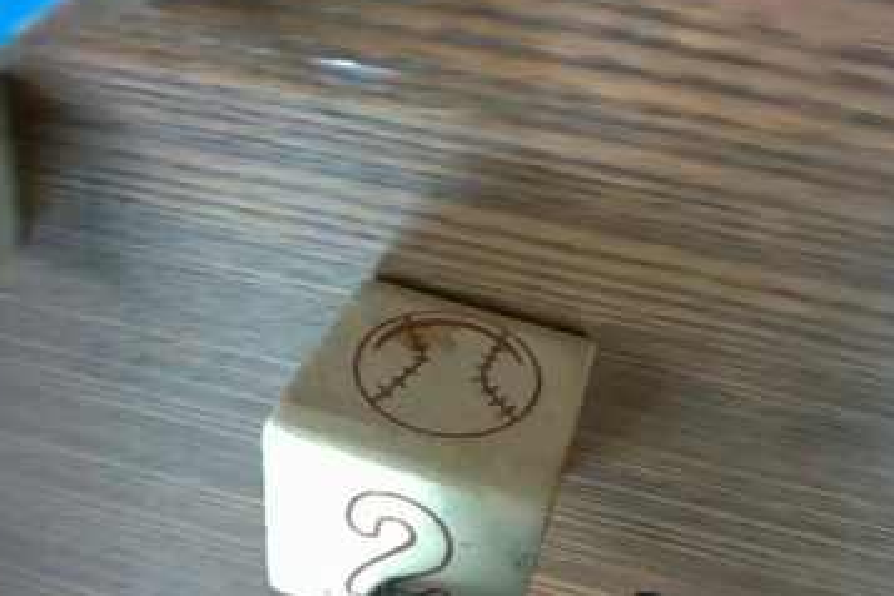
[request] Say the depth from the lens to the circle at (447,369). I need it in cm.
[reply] The camera is 9.4cm from the circle at (447,369).
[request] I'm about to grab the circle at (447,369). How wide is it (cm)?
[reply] 2.2cm
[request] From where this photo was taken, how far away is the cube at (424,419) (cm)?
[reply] I'd estimate 8.9cm.
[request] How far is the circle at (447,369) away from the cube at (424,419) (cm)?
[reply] My estimate is 0.8cm.
